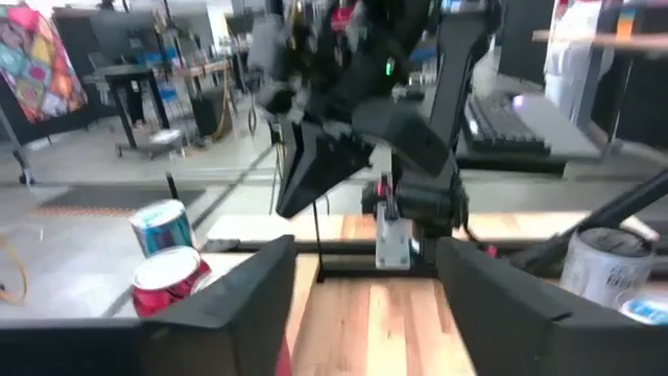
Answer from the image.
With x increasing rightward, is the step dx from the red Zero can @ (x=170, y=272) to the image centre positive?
yes

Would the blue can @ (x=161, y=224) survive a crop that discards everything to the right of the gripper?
yes

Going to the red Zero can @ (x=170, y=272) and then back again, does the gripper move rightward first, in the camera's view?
no

